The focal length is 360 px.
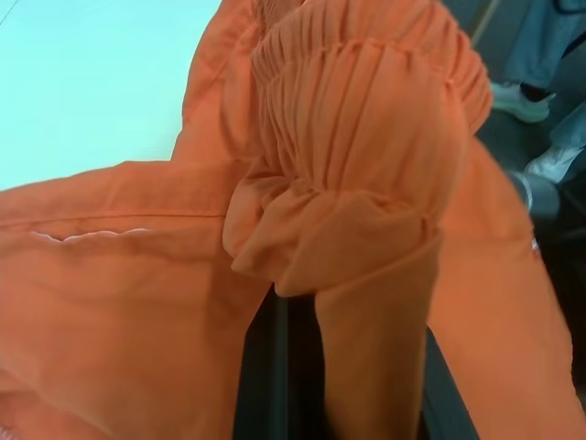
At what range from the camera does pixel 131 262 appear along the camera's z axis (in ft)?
0.362

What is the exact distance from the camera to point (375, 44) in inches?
2.51

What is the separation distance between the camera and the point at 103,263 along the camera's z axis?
112 mm

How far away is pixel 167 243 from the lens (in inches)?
4.29

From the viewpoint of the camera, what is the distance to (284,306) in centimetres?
6.5

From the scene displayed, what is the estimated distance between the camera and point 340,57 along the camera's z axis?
0.065 meters

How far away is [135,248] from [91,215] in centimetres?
2.0

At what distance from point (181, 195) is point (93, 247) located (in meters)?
0.032

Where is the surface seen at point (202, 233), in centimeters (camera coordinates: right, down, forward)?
(-2.7, 0.3, 10.9)

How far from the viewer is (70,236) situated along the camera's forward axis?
116mm

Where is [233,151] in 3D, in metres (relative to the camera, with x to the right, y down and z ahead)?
(-0.020, -0.024, 0.123)

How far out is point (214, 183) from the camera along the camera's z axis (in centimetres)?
11.3

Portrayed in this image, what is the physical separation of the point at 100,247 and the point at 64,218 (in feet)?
0.058

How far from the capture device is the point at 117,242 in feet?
0.366

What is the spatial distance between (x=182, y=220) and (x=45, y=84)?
0.216 meters

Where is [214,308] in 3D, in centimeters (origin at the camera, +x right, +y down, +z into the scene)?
(-2.2, 2.4, 10.2)
